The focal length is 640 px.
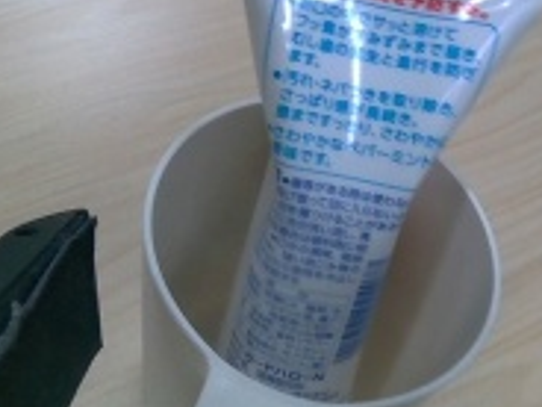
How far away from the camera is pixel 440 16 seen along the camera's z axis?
4.43 inches

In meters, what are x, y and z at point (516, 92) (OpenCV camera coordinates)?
(0.125, -0.056, 0.322)

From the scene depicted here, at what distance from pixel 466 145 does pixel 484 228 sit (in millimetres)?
162

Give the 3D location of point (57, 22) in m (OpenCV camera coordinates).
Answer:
(-0.097, -0.082, 0.292)

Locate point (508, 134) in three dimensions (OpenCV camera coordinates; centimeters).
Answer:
(11.3, -3.3, 30.3)

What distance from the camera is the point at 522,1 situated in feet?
0.367

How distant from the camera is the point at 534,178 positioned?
0.290 meters

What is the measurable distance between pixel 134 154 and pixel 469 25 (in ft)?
0.557

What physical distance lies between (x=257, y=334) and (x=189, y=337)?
3.3cm

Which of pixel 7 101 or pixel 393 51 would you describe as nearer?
pixel 393 51

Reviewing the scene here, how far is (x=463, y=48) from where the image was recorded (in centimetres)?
11.4

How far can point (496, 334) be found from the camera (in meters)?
0.239

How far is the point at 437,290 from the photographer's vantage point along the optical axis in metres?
0.155

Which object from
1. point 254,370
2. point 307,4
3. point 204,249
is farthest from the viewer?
point 204,249

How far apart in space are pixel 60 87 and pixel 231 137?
14.6 cm

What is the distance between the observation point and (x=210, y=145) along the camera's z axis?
0.149m

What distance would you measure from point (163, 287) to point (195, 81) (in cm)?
18.4

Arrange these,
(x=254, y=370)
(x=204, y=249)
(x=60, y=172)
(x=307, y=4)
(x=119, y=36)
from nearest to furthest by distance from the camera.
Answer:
(x=307, y=4) → (x=254, y=370) → (x=204, y=249) → (x=60, y=172) → (x=119, y=36)

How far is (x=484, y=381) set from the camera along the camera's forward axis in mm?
227

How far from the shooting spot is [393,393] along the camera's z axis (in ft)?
0.571

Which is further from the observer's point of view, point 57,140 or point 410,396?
point 57,140

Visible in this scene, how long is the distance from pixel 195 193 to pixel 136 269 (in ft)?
0.266

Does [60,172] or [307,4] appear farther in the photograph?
[60,172]
